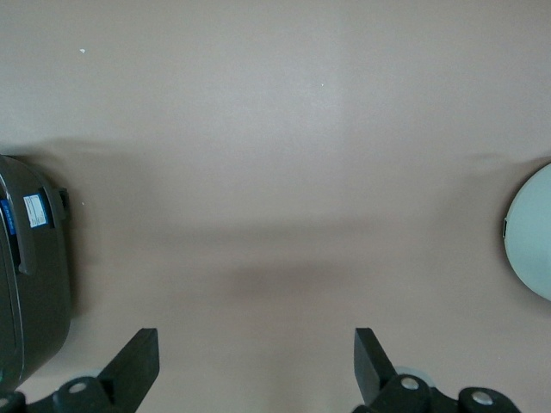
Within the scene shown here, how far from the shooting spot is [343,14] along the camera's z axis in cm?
50.6

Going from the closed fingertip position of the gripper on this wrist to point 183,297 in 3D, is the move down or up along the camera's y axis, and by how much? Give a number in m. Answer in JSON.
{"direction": "down", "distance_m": 0.092}

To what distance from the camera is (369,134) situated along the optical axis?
1.753 ft

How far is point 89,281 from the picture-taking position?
1.930 ft

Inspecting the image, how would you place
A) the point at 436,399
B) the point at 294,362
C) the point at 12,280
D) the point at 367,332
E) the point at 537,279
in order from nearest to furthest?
the point at 436,399 → the point at 367,332 → the point at 12,280 → the point at 537,279 → the point at 294,362

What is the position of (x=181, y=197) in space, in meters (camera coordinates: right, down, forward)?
(-0.162, -0.021, 0.559)

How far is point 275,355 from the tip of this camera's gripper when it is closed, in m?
0.482

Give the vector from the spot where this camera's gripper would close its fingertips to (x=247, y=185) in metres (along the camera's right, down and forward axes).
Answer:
(-0.040, -0.103, 0.388)

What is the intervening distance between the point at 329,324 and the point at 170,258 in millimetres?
302

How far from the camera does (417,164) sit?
1.773 feet

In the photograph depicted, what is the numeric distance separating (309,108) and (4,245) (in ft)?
1.504

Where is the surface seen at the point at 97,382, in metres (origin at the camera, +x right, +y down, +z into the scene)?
(-0.057, 0.054, 0.104)

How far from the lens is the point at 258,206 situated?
55.7 cm

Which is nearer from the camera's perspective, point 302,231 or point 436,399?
point 436,399

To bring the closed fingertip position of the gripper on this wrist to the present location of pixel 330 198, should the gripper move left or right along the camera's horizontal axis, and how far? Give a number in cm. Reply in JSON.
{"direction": "right", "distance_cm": 9.6}

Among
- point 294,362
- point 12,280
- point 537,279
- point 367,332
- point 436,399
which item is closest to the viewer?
point 436,399

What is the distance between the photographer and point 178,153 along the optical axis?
0.547 m

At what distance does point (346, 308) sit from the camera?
0.583 m

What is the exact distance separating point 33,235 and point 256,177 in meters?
0.328

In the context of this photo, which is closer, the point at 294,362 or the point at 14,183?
the point at 14,183

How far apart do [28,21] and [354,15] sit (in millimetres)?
507

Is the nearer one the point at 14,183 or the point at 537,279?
the point at 14,183

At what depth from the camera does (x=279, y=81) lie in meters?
0.525

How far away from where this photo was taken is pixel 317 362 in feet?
1.975

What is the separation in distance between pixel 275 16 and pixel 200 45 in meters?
0.124

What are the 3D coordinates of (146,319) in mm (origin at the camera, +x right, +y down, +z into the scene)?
(-236, 197, 597)

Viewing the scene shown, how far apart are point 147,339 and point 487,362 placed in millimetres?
659
